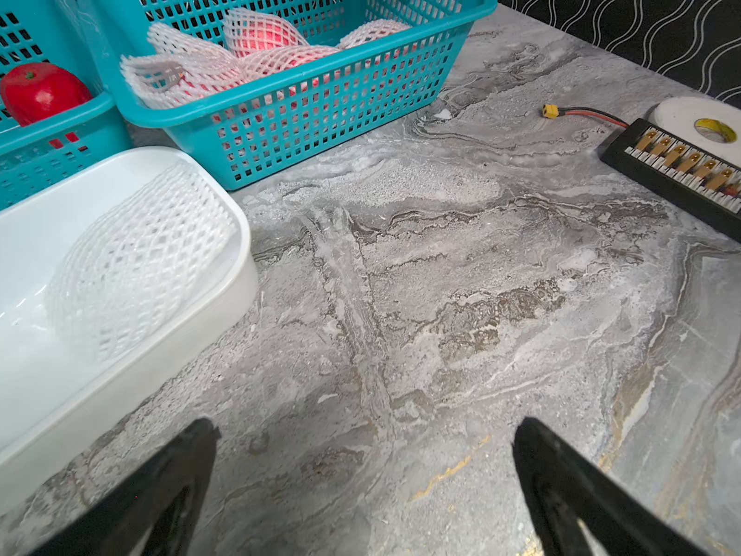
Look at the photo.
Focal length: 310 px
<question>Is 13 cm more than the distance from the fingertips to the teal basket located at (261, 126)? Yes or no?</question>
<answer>No</answer>
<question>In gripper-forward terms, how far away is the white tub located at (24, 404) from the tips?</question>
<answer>9.0 cm</answer>
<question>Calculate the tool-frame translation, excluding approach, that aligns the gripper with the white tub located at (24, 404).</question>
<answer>Left by 24.1 cm, down by 9.3 cm</answer>
